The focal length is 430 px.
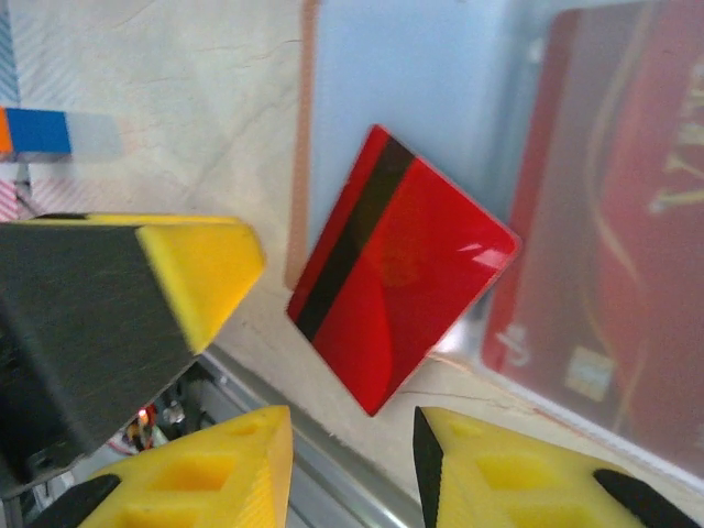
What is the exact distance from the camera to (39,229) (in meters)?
0.095

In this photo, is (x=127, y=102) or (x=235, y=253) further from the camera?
(x=127, y=102)

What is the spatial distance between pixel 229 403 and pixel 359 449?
0.096 metres

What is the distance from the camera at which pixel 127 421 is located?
0.106m

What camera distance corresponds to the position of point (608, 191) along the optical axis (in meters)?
0.100

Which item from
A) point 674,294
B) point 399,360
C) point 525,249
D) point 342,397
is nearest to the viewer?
point 674,294

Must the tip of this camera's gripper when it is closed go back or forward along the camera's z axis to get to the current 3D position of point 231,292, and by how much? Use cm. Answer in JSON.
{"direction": "forward", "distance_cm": 3.0}

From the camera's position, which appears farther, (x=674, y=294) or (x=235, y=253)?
(x=235, y=253)

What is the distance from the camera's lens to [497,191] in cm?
11.8

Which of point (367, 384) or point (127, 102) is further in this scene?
point (127, 102)

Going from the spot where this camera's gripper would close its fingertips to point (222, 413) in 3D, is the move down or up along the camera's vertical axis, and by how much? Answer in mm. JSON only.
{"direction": "down", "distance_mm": 50}

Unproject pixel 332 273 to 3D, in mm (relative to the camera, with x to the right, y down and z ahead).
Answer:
(-5, 3, 151)

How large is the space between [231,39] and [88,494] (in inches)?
7.12

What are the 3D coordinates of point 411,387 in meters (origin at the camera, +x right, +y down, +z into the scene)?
(0.023, 0.043, 0.151)

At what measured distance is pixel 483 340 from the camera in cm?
12.9

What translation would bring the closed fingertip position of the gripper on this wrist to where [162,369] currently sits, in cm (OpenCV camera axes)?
(-4.8, -0.9, 1.5)

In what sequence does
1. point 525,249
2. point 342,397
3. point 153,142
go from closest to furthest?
1. point 525,249
2. point 342,397
3. point 153,142

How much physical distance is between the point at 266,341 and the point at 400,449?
81 millimetres

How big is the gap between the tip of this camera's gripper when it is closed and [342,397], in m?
0.085

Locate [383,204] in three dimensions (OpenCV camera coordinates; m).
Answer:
(0.011, -0.018, 0.130)

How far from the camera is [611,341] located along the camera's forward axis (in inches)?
4.13

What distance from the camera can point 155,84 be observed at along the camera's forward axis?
0.235 meters

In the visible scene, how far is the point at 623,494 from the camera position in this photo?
0.057m

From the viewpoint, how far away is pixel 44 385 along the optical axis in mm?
100

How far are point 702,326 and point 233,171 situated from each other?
17.8 centimetres

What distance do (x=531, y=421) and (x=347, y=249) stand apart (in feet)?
0.249
